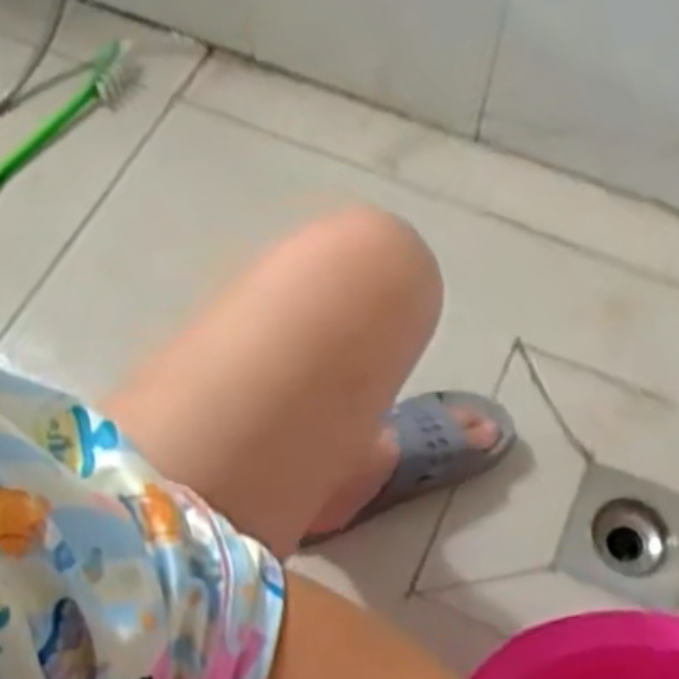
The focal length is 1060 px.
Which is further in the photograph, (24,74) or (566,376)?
(24,74)

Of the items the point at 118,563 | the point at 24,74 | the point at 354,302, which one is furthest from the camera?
the point at 24,74

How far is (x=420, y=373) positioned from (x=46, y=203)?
477mm

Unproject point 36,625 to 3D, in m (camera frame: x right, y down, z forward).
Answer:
(-0.089, 0.084, 0.314)

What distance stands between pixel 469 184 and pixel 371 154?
0.419 ft

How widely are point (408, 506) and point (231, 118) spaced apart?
552 mm

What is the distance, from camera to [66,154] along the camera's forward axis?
1261 millimetres

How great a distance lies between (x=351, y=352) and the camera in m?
0.58

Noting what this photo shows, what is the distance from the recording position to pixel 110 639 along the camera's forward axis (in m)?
0.32

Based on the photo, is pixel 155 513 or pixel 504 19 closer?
pixel 155 513

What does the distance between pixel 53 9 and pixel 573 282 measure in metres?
0.77

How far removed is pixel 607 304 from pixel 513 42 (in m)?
0.31

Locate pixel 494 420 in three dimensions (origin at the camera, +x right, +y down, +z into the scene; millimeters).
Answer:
(158, 82, 1091)

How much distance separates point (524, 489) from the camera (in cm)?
111.3

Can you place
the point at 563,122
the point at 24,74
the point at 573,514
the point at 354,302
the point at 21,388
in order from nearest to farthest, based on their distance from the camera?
the point at 21,388 → the point at 354,302 → the point at 573,514 → the point at 563,122 → the point at 24,74

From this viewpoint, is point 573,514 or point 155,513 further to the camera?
point 573,514

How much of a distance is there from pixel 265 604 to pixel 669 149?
980 millimetres

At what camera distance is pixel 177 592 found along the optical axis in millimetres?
361

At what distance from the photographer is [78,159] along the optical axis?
125.6 cm

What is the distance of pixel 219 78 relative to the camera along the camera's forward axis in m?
1.34

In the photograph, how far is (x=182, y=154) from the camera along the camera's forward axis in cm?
136.5

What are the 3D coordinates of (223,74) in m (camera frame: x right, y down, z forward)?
(-0.149, -0.340, 1.344)

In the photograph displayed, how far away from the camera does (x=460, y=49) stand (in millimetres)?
1218
